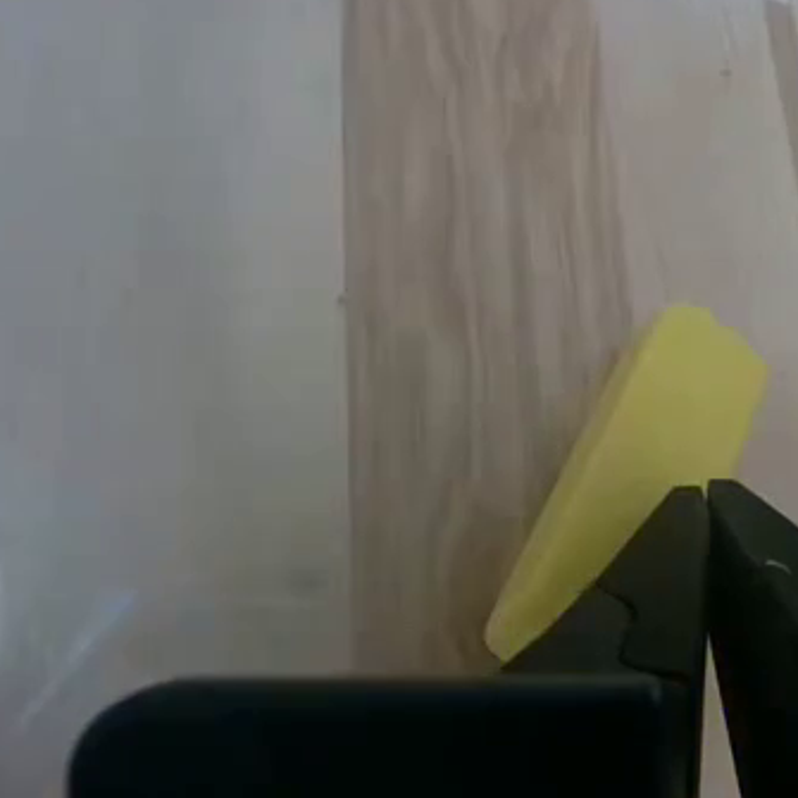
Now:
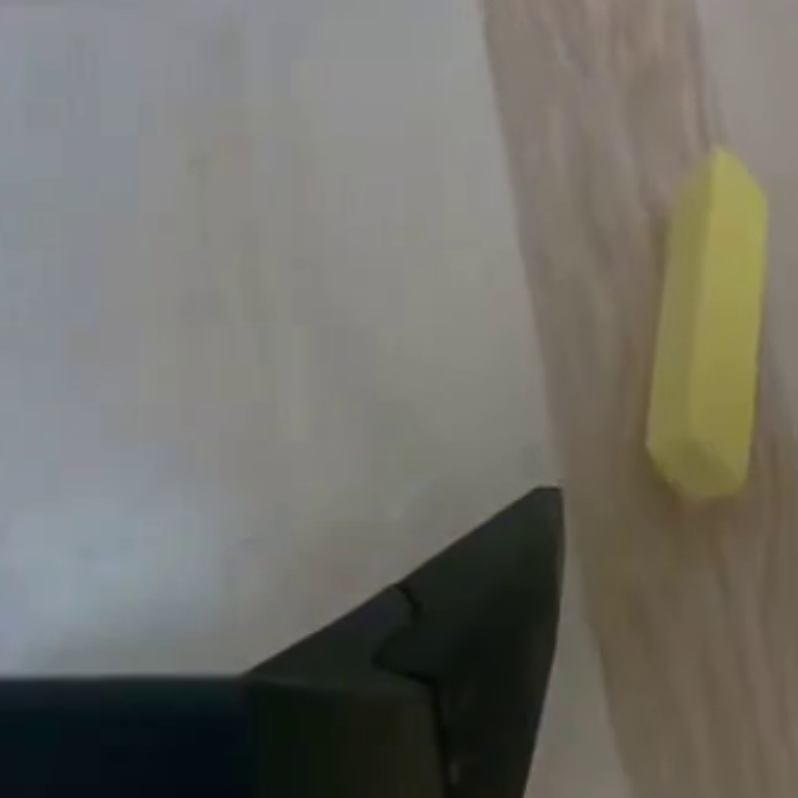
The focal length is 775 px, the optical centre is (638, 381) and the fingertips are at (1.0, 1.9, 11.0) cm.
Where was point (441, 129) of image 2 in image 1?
[265, 123]
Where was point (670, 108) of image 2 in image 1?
[557, 150]
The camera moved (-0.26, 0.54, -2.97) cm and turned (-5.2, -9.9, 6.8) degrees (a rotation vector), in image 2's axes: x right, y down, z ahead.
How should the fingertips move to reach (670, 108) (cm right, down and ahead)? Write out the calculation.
In image 1: (557, 150)
Lens distortion: small
With the camera's turn undone = (557, 150) rotated by (5.2, 9.9, -6.8) degrees = (659, 76)
Disparity in y = 76 - 108 = -32 px
Pixels from centre = 76 - 381 = -305 px
Depth = (focal length * move down - pixels from centre * move ahead) / disparity = (775 * 0.54 - (-305) * (-2.97)) / (-32) = (418.5 - 905.85) / (-32) = -487.35 / (-32) = 15.2 cm
Right of the camera = (x - centre x) * depth / focal length = (670 - 638) * 15.2 / 775 = 0.6 cm
Down from the camera = (y - centre y) * depth / focal length = (108 - 381) * 15.2 / 775 = -5.4 cm
From the fingertips = (right, down, depth) - fingertips = (0.6, -5.4, 15.2) - (1.0, 1.9, 11.0) = (-0.4, -7.3, 4.2) cm
Is that point where the fingertips would close? no
